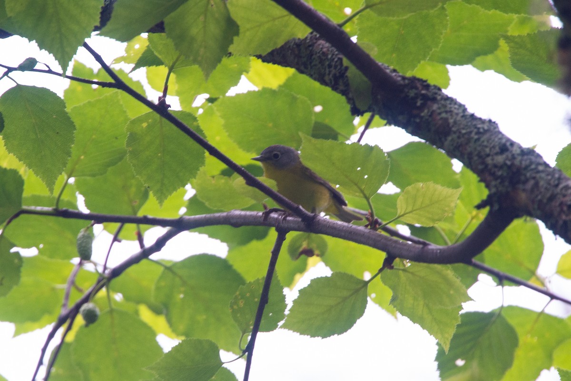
Q: Would the serrated-edge leaf at (328, 305) make it through a 3.1 inches-wide passage? Reply YES or NO.
A: YES
Q: Depth of the green leaf at (266, 118) from the viewer? Tell me briefly.
A: Estimated at 32.9 inches.
Q: From end to end, how long is the serrated-edge leaf at (328, 305)? Tell me briefly.
A: About 3.3 inches.
Q: Looking at the green leaf at (266, 118), how wide is it? Tell me briefly.
A: 2.7 inches
